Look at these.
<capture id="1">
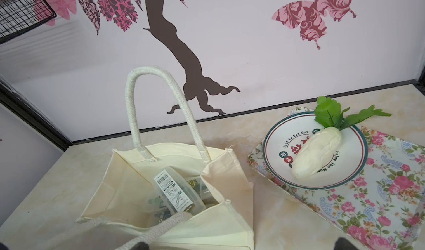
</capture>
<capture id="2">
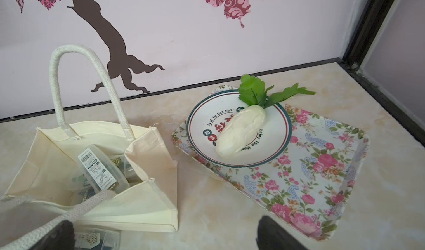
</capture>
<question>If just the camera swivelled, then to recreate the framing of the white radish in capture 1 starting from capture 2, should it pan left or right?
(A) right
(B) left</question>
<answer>B</answer>
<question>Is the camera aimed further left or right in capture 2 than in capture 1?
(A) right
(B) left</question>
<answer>A</answer>
